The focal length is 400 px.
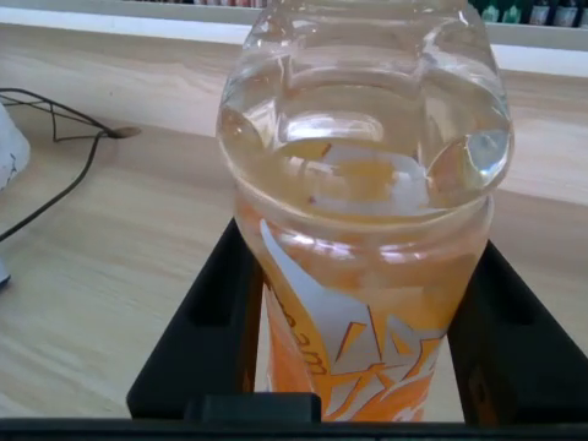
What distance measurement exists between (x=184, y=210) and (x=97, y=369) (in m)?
0.20

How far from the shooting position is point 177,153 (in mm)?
568

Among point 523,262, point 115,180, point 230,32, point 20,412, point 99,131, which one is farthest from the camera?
point 99,131

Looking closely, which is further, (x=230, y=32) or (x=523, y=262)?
(x=230, y=32)

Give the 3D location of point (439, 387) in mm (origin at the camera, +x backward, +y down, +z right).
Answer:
(-253, 108, 94)

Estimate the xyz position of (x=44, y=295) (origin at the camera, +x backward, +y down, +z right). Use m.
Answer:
(-0.341, 0.062, -0.203)

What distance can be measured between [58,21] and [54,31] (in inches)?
6.51

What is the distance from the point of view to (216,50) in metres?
0.54

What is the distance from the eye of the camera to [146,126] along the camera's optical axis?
2.156ft

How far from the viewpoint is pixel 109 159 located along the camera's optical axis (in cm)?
56.1

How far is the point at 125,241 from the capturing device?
39.8 centimetres

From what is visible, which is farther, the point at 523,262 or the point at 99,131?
the point at 99,131

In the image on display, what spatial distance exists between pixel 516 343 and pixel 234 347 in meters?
0.05

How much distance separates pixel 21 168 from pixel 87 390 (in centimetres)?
37.0

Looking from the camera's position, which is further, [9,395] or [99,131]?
[99,131]

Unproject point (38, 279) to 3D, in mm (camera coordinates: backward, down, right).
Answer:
(-358, 51, -218)

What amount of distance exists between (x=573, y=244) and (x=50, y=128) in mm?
723

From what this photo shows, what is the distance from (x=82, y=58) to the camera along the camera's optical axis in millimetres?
652

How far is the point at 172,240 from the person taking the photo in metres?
0.40

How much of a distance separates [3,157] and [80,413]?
0.37m

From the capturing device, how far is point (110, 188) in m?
0.49

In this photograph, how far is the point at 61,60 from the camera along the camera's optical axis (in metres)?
0.68

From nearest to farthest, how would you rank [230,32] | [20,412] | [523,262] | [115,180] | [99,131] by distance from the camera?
[20,412] < [523,262] < [230,32] < [115,180] < [99,131]
